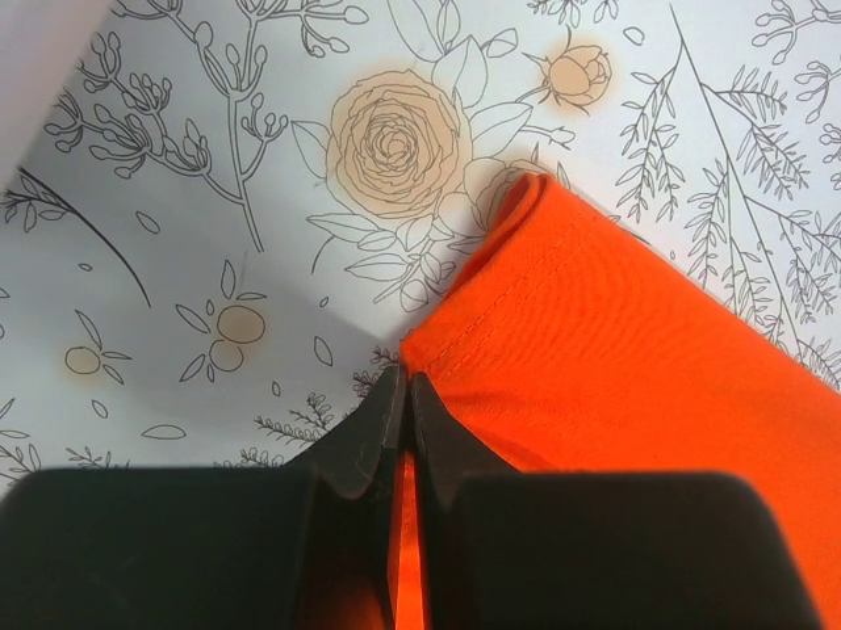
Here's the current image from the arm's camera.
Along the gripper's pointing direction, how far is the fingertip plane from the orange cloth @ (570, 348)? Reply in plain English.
Looks like 1.3 cm.
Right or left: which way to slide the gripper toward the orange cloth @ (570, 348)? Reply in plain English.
It's right for the orange cloth @ (570, 348).
